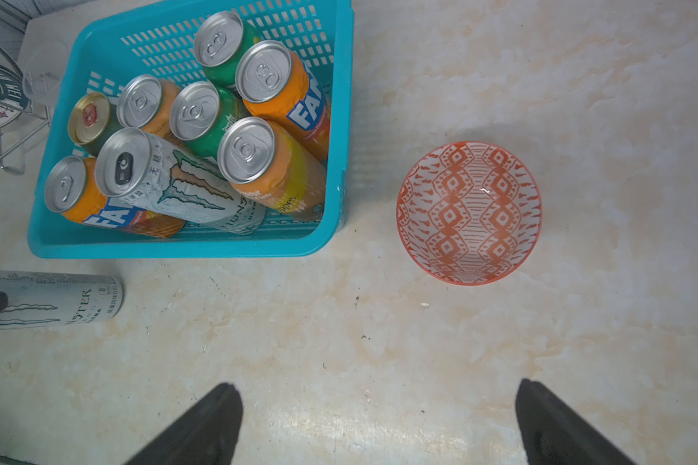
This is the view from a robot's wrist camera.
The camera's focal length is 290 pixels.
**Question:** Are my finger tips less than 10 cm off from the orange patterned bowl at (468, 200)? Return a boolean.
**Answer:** false

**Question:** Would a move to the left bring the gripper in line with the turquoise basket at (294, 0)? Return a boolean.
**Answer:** true

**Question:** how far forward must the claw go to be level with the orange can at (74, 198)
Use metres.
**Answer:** 0.187 m

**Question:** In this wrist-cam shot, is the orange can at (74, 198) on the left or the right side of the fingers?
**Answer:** left

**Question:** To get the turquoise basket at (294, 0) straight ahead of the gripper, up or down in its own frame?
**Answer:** up

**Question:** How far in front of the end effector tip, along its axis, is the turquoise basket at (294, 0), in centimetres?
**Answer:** 29.7 cm

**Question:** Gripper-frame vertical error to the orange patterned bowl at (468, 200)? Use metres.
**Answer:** down by 0.022 m

